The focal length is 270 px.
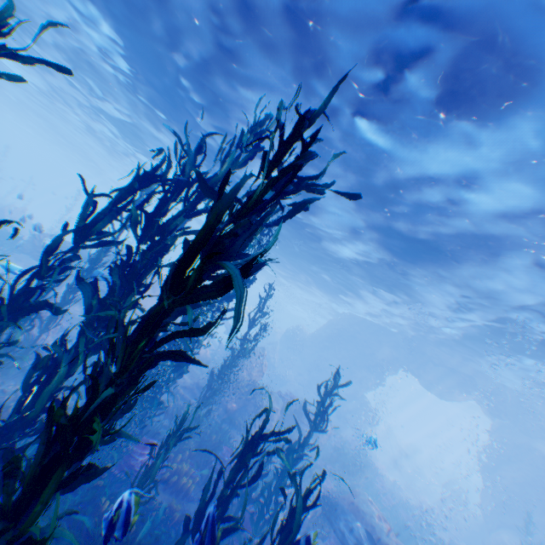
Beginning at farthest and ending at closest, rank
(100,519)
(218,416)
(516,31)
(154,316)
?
(218,416)
(100,519)
(516,31)
(154,316)

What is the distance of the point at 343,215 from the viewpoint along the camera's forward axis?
13.7 meters

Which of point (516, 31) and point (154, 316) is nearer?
point (154, 316)

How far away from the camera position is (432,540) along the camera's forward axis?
17781 millimetres

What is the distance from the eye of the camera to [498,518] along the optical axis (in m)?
20.2

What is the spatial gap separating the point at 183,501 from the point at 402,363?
85.3 ft

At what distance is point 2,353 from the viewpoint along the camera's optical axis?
3.84 m

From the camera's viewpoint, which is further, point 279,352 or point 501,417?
point 279,352

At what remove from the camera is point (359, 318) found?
31594 mm

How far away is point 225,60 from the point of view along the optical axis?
9188mm

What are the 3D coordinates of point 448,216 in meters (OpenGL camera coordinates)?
(6.25, 1.98, -9.68)

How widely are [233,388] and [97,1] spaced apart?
685 inches

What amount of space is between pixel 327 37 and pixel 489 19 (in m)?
3.34

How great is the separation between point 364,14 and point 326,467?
19.5 meters

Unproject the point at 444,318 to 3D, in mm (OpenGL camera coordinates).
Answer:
(11443, -3095, -18172)

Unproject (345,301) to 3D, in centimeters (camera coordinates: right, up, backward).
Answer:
(786, -308, -2942)

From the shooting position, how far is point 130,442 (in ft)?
24.7

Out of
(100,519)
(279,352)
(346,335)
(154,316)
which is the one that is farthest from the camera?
(279,352)

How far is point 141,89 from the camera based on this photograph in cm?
1412

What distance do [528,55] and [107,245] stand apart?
26.8 ft

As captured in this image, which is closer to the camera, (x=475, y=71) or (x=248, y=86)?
(x=475, y=71)

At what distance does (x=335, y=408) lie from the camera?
28797mm

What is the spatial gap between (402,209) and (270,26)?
7424 mm
